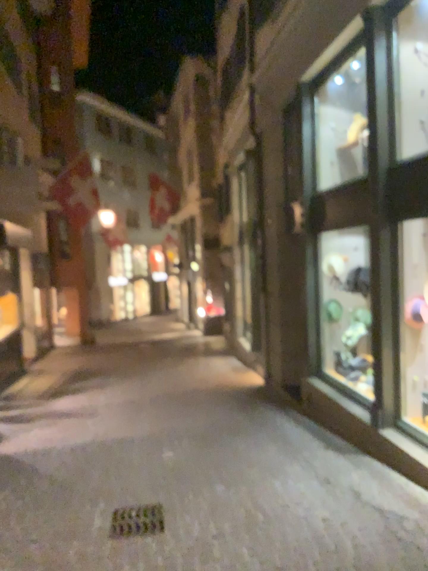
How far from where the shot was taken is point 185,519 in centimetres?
345

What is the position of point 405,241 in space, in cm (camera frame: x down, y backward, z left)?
(-34, -433, -172)

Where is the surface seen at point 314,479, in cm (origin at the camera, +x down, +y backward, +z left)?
(166, -401, -84)

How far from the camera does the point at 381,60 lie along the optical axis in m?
4.39

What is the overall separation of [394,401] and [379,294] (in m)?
1.01

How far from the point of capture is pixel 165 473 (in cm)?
436

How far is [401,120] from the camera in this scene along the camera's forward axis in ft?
14.5

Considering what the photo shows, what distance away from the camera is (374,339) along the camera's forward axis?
181 inches

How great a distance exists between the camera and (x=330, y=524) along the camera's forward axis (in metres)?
3.24

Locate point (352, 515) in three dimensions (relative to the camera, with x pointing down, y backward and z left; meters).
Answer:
(1.63, -3.35, -0.96)

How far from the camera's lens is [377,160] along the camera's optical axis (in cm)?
439

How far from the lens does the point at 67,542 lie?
3.24 metres

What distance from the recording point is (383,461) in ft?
14.1

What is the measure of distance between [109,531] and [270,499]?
1.20 metres
